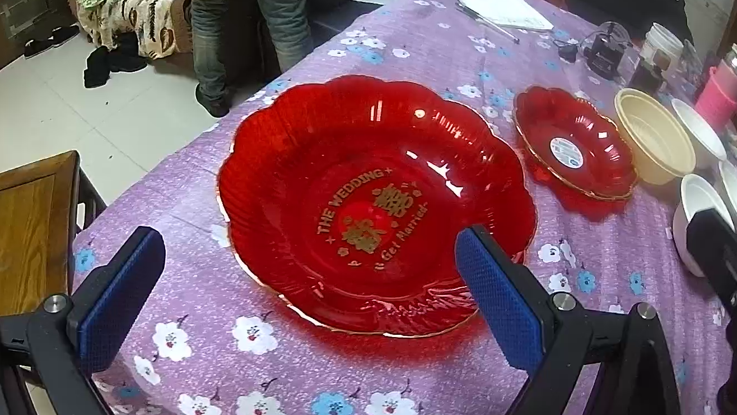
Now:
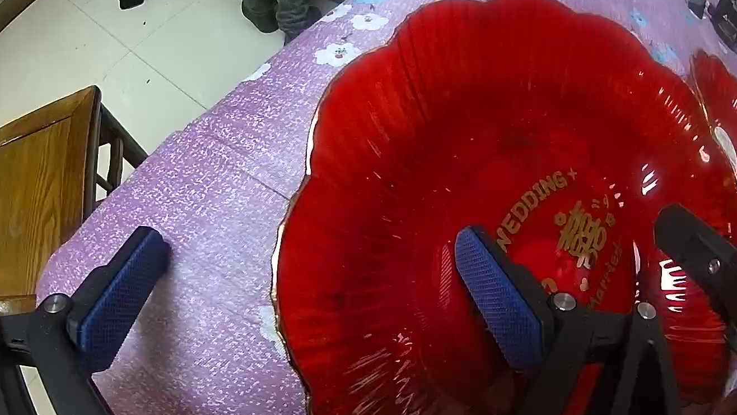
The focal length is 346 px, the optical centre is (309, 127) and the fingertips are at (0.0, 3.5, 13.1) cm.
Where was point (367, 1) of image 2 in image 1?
[274, 88]
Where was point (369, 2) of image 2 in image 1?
[275, 89]
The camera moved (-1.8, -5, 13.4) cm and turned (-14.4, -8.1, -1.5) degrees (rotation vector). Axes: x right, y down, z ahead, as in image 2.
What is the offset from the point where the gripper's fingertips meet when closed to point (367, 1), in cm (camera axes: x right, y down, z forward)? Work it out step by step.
In image 1: (274, 88)
Lens distortion: too large to triangulate
Depth ≈ 18.3 cm
Right of the camera ≈ 3.2 cm
Down from the camera ≈ -7.0 cm
From the fingertips = (right, down, depth) - fingertips = (3.2, -7.0, 18.3) - (0.0, 3.5, 13.1) = (3.2, -10.5, 5.2) cm
Would the fingertips close on that exact spot? no
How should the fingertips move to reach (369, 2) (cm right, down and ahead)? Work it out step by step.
In image 1: (275, 89)
Lens distortion: too large to triangulate
Depth ≈ 18.2 cm
Right of the camera ≈ 3.3 cm
Down from the camera ≈ -6.9 cm
From the fingertips = (right, down, depth) - fingertips = (3.3, -6.9, 18.2) - (0.0, 3.5, 13.1) = (3.3, -10.4, 5.1) cm
Would the fingertips close on that exact spot? no
